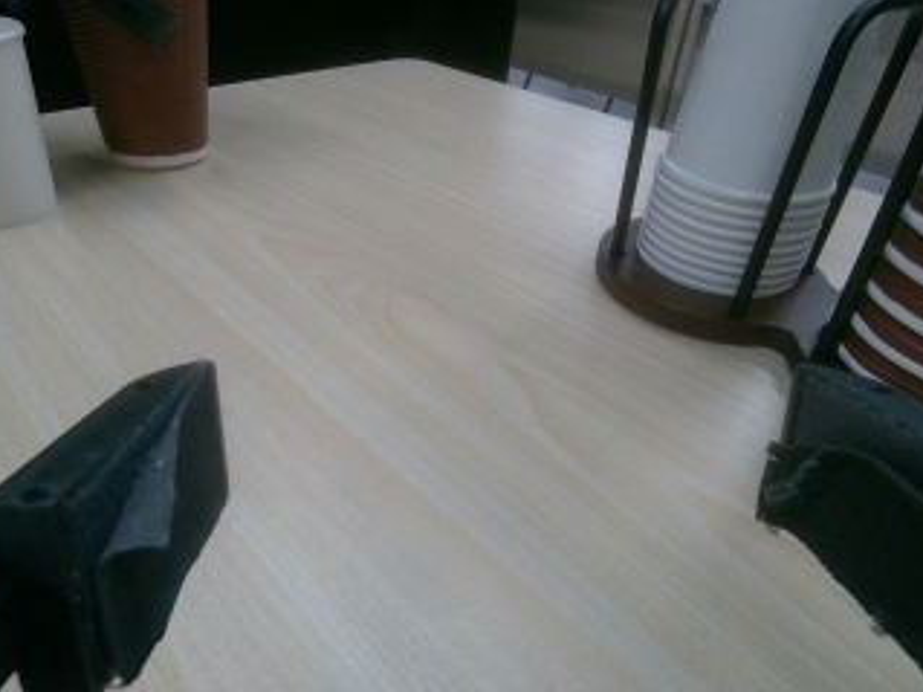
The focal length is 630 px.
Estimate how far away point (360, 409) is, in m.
0.23
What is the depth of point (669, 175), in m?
0.27
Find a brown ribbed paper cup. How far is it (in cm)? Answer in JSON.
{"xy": [149, 82], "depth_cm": 36.2}
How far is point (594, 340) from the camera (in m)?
0.27
